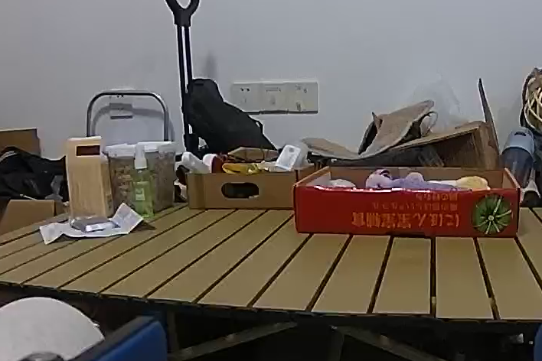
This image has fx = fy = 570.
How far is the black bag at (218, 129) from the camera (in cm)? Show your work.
Actual size ≈ 12.4 cm
Edge pixels: (206, 143), (238, 107)
Size in pixels = √((238 − 206)² + (143 − 107)²) = 48 px
Distance = focal length × actual size / size in pixels = 570 × 12.4 / 48 = 147.2 cm
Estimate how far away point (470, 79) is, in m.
1.545
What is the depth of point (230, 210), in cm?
102.6
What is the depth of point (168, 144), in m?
1.056
